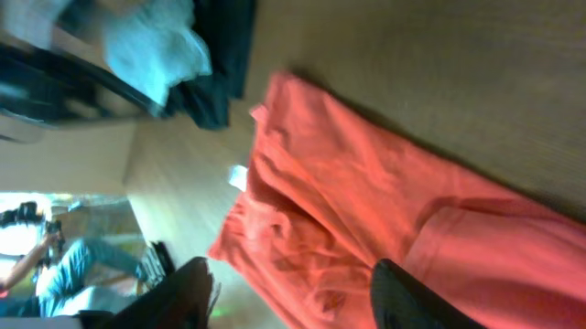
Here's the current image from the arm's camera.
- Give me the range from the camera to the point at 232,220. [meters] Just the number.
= 0.390
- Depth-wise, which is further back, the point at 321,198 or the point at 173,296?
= point at 321,198
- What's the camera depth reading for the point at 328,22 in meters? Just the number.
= 0.327
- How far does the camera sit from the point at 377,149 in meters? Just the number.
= 0.250
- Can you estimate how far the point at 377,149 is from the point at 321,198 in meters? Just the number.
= 0.070
